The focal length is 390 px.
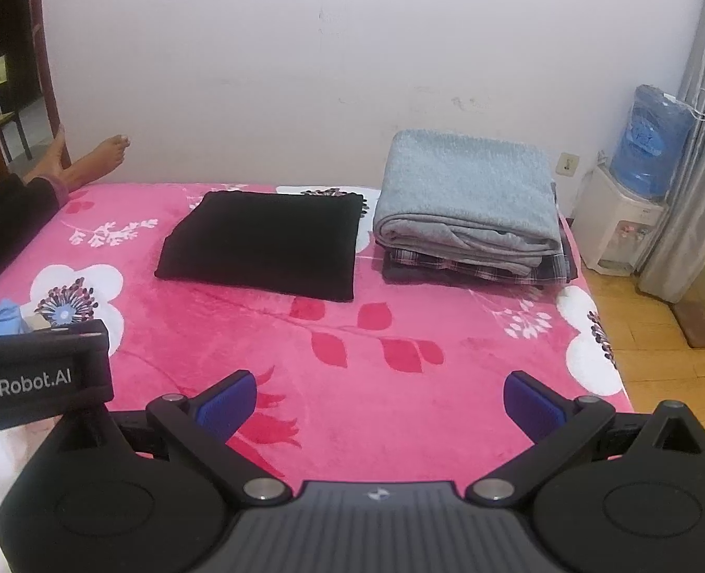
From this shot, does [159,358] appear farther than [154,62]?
No

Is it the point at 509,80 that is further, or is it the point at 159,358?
the point at 509,80

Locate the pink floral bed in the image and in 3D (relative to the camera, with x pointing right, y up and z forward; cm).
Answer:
(413, 327), at (7.6, -5.1, 48.2)

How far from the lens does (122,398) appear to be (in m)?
0.395

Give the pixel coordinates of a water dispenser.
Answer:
[627,207]

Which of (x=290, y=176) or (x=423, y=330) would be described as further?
(x=290, y=176)

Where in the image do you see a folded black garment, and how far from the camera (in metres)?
(265, 245), 0.578 metres

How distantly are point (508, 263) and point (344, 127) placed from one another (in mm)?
959

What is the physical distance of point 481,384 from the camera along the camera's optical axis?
16.73 inches

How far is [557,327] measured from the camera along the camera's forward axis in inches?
18.84

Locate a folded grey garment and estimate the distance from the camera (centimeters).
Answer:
[467,193], 47.3 centimeters

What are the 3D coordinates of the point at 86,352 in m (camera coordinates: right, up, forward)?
(-0.073, -0.018, 0.088)

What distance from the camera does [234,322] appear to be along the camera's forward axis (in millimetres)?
487

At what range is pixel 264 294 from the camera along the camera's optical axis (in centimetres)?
52.1

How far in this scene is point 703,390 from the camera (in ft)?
3.091

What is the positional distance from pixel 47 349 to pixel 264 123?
1.342 metres

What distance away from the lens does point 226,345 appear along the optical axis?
0.461 m

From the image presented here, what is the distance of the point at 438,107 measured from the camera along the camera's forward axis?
1166mm

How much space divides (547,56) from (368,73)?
1.927ft

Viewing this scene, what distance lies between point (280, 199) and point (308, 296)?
23.1 cm

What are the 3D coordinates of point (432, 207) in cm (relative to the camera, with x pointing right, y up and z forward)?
(9.6, 9.7, 46.1)
